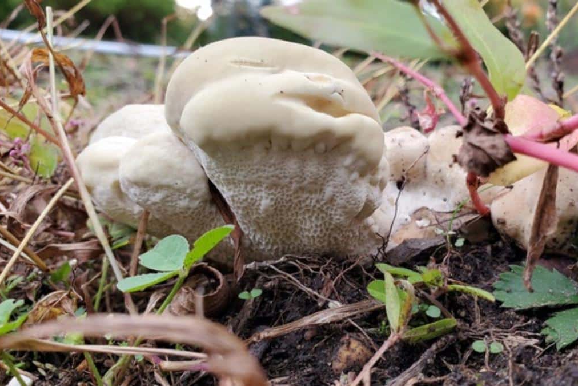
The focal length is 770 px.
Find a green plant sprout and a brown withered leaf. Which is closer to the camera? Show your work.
Green plant sprout: pixel (173, 261), depth ≈ 25.1 cm
Brown withered leaf: pixel (541, 222), depth ≈ 22.6 cm
Comparison: 22.6 < 25.1
Answer: brown withered leaf
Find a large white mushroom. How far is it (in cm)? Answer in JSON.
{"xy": [284, 142], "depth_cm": 24.2}
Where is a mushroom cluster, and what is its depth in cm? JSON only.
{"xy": [299, 156], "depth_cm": 24.9}
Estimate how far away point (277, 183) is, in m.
0.259
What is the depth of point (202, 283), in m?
0.305
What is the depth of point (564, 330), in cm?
24.3
